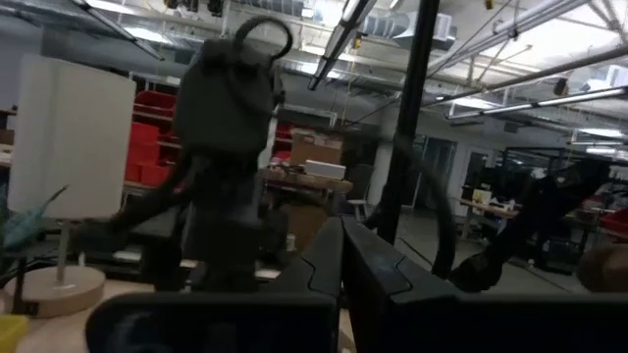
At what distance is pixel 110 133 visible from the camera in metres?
0.551

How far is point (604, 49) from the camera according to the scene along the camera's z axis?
3.828 metres

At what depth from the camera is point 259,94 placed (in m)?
0.220

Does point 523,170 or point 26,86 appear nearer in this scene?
point 26,86

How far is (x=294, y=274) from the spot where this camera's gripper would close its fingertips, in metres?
0.045

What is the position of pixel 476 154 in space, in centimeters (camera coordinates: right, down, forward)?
(260.5, -40.3, 515.1)

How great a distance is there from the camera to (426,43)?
709 millimetres

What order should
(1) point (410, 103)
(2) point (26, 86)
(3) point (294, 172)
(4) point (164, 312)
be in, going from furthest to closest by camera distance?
1. (3) point (294, 172)
2. (1) point (410, 103)
3. (2) point (26, 86)
4. (4) point (164, 312)

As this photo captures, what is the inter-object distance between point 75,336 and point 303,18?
434.5 centimetres

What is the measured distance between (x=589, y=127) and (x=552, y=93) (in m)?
0.830

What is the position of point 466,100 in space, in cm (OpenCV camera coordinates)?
(245.0, -128.5, 515.6)

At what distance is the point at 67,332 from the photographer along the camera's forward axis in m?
0.486

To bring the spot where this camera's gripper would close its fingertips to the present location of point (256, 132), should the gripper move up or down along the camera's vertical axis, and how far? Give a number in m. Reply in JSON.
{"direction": "up", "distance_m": 0.051}

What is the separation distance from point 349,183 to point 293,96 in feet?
9.994

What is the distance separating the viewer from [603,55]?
12.535ft

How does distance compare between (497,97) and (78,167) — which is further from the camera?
(497,97)

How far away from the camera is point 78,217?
53.0 cm

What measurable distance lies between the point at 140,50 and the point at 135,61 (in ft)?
0.593

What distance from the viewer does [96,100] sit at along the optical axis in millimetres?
520

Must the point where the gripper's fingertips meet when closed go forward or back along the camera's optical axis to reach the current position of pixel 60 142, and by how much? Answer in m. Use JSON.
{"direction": "forward", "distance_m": 0.384}

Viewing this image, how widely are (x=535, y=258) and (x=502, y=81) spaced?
2.595 m

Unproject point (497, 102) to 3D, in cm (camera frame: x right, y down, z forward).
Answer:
(292.1, -124.2, 510.2)

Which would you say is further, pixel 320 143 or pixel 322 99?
pixel 322 99

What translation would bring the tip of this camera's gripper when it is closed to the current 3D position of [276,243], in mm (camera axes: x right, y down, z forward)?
(-41, 31, 135)

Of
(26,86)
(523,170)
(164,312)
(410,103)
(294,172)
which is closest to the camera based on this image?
(164,312)

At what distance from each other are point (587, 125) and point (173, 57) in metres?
6.554

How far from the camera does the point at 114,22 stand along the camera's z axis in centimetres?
458.4
